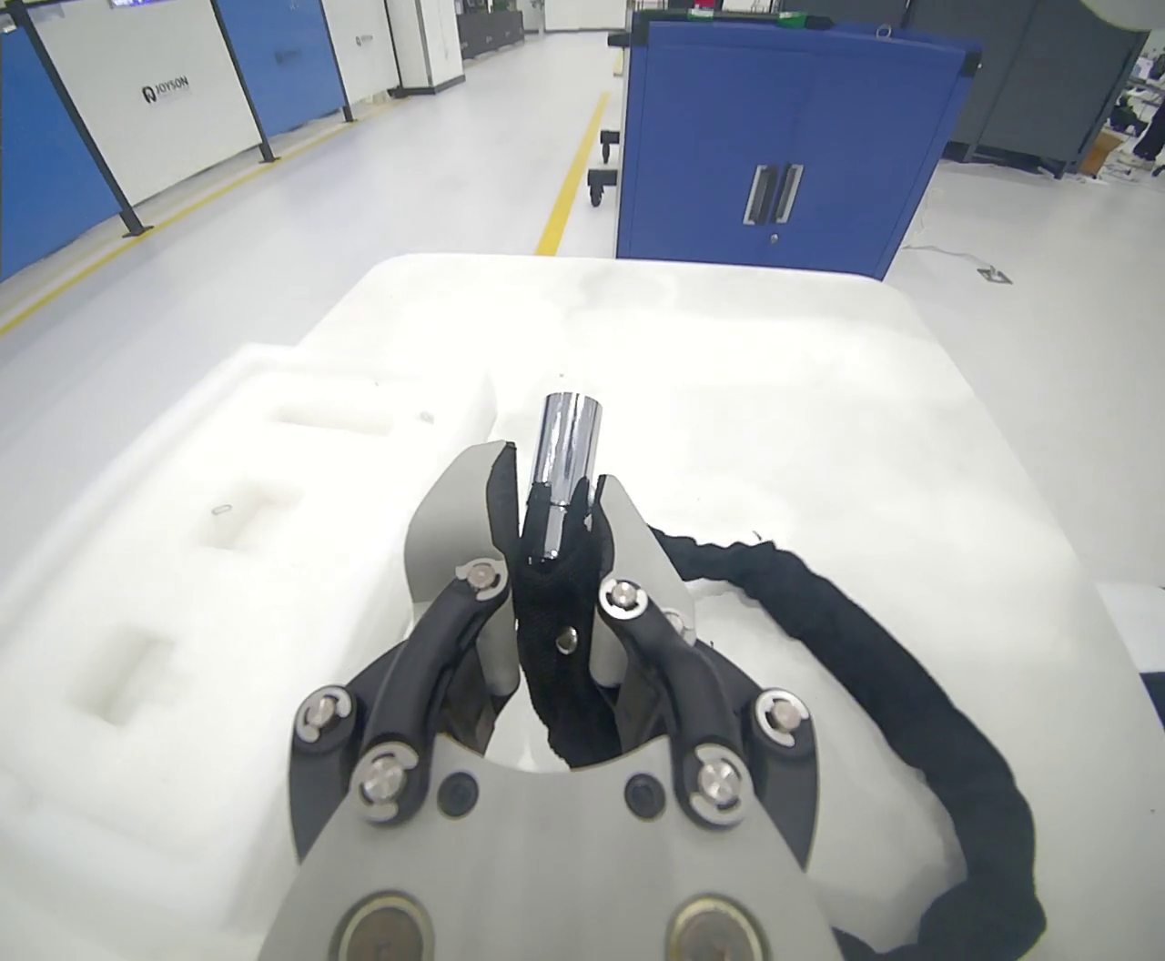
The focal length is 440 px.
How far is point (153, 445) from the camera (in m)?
0.27
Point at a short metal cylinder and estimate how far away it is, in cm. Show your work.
Position in the image: (568, 439)
Endpoints: (532, 473), (592, 480)
Apparent span = √((592 - 532)² + (480 - 473)²) = 60 px
Real span ≈ 1.8 cm
Depth = focal length · real span / apparent span = 440 · 1.8 / 60 = 13.2 cm
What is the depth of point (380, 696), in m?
0.07
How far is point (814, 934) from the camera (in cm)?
4.4
